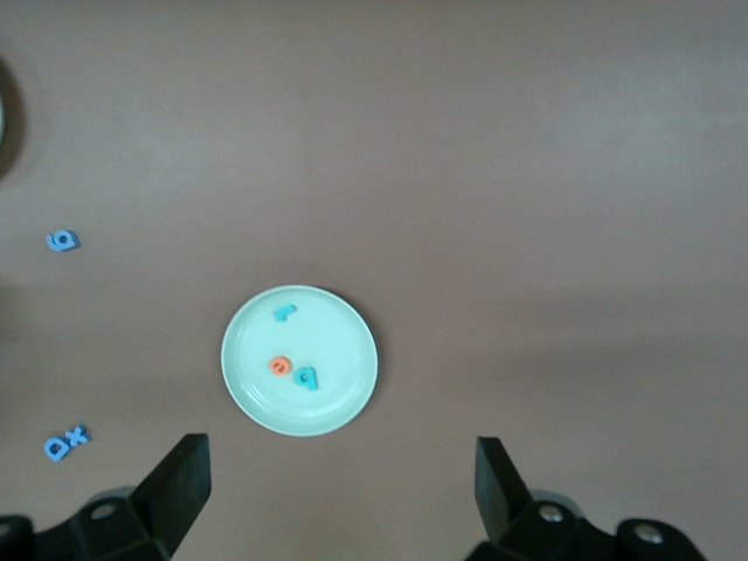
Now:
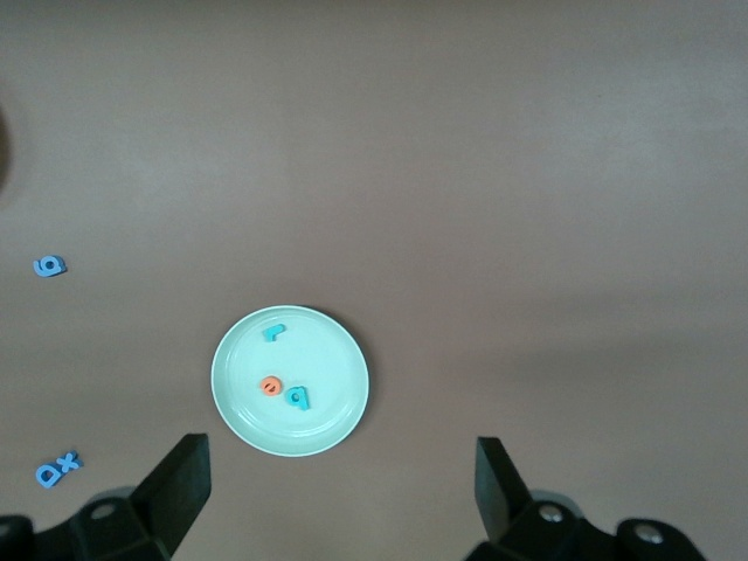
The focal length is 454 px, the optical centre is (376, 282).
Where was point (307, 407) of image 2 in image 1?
[316, 387]
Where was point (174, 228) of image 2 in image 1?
[188, 206]
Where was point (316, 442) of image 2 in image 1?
[323, 422]
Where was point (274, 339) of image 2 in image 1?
[284, 319]
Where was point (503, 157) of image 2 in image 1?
[517, 144]
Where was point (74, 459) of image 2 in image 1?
[82, 433]
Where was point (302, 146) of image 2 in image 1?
[318, 128]
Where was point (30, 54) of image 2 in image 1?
[49, 26]
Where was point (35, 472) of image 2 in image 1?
[44, 445]
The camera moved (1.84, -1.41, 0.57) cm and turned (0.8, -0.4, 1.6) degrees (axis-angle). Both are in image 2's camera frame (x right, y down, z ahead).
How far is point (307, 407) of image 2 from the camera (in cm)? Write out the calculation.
In image 1: (316, 387)
Lens distortion: small
With the camera's turn undone = (316, 387) rotated by (-0.8, 0.4, -1.6) degrees = (322, 395)
Shift in x = 322 − 307 = 15 px
Pixels from centre = 322 − 376 = -54 px
Depth = (focal length × move right − pixels from centre × move ahead) / shift = (454 × 1.84 − (-54) × 0.57) / 15 = (835.36 − (-30.78)) / 15 = 866.14 / 15 = 57.7 cm
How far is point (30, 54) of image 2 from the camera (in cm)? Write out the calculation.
In image 1: (49, 26)
Lens distortion: small
With the camera's turn undone = (49, 26) rotated by (-0.8, 0.4, -1.6) degrees = (49, 45)
Shift in x = 49 − 30 = 19 px
Pixels from centre = 49 − 376 = -327 px
Depth = (focal length × move right − pixels from centre × move ahead) / shift = (454 × 1.84 − (-327) × 0.57) / 19 = (835.36 − (-186.39)) / 19 = 1021.75 / 19 = 53.8 cm
